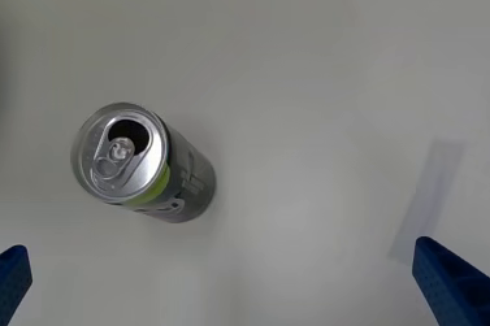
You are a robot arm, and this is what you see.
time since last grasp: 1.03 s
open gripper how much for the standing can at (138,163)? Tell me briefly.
It measures about 1.9 in.
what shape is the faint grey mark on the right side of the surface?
a long, thin strip
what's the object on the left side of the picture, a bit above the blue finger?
an opened metal can
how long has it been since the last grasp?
1.03 s
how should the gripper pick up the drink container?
grip it gently around its sides and keep it upright, since it's open and could spill or dent.
